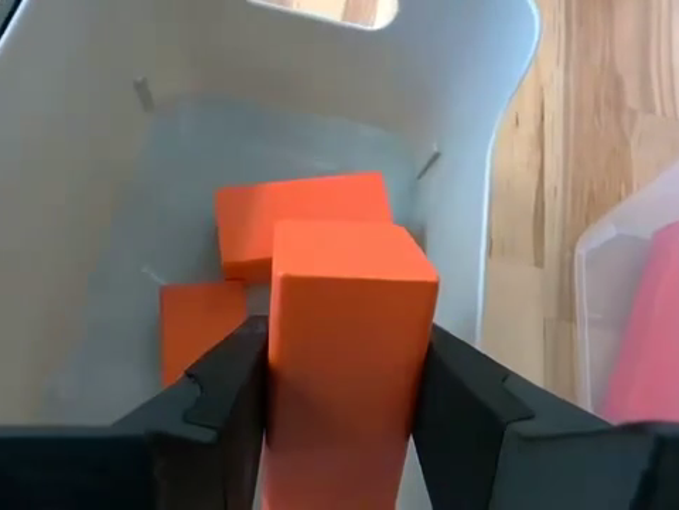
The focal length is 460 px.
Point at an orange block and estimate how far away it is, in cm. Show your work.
Pixel: (355, 281)
Opposite edges: (271, 364), (421, 369)
Span in the image = √((421 - 271)² + (369 - 364)²) = 150 px
Actual span ≈ 2.8 cm
Depth = focal length × actual span / span in the image = 460 × 2.8 / 150 = 8.6 cm
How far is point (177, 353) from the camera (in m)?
0.154
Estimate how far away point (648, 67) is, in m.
0.244
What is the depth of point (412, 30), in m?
0.160
